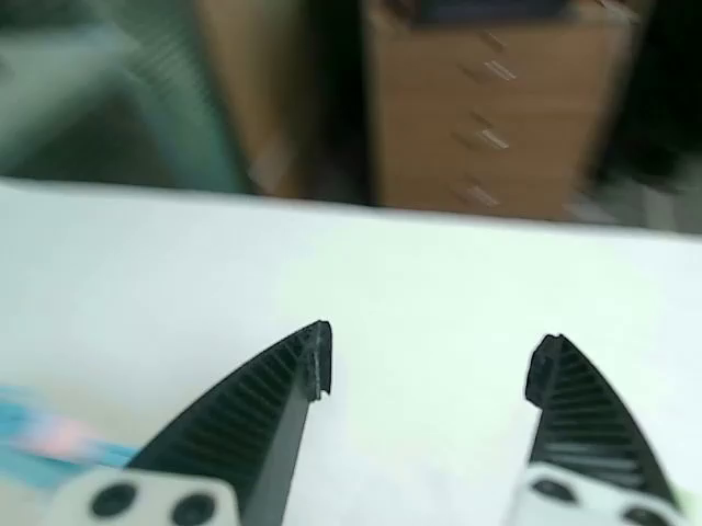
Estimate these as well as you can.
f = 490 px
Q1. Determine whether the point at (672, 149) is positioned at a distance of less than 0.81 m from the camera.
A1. no

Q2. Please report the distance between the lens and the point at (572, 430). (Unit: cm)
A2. It's about 9.2 cm away.

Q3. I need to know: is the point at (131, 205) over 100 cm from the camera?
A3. no

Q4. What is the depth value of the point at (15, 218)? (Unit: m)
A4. The depth is 0.552 m.

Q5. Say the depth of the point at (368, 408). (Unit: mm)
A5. Looks like 344 mm.

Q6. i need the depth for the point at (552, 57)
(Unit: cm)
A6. Roughly 89.2 cm from the viewpoint.

